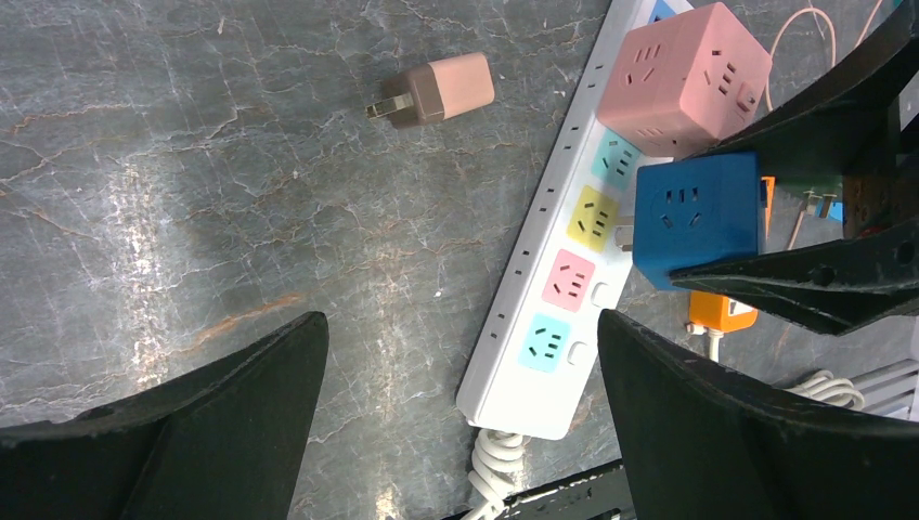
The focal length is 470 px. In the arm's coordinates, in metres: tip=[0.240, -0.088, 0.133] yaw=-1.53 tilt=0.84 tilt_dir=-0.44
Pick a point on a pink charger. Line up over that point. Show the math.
Pink charger: at (694, 64)
Going straight down, the gripper lands at: (359, 262)
Gap right in the picture ≈ 0.147 m
Gap up in the picture ≈ 0.100 m
Picture right, in the arm's axes = (cos(yaw), sin(yaw)) = (cos(-1.53), sin(-1.53)) = (0.041, -0.999)
Picture up, in the arm's axes = (-sin(yaw), cos(yaw)) = (0.999, 0.041)
Move = gap right * picture right + gap up * picture up = 0.147 * (0.041, -0.999) + 0.100 * (0.999, 0.041) = (0.106, -0.143) m
New position = tip + move = (0.240, -0.088) + (0.106, -0.143) = (0.346, -0.231) m
Distance to move = sqrt(0.106^2 + (-0.143)^2) = 0.178 m
Lined up already (within 0.02 m)? 0.178 >= 0.02, so no
